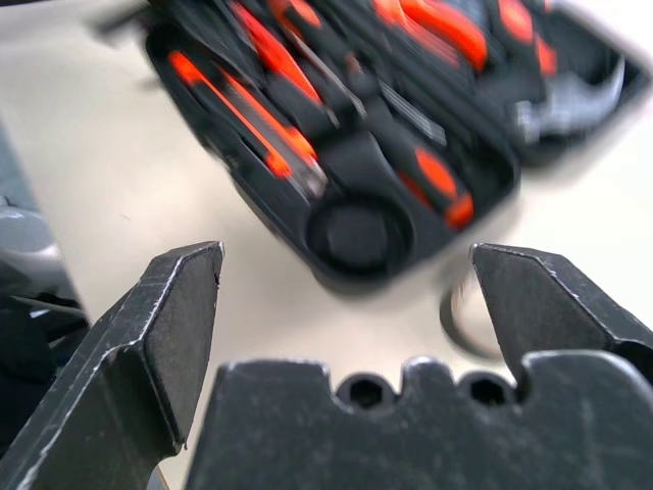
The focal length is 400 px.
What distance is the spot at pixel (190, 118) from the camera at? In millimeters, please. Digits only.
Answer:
236
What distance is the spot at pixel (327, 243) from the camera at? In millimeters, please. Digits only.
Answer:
205
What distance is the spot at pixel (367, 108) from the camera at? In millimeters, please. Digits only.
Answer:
244
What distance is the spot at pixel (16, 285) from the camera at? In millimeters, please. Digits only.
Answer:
349
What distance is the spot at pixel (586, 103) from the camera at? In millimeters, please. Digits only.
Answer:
247
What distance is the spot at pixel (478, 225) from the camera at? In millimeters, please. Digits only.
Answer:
214
